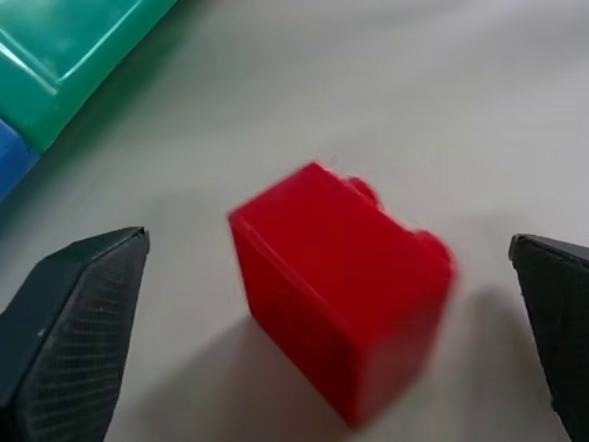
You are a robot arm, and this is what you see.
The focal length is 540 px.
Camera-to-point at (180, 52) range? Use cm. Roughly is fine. 18 cm.
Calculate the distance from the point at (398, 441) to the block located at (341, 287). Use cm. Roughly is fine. 3 cm.
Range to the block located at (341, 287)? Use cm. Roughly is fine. 8 cm.
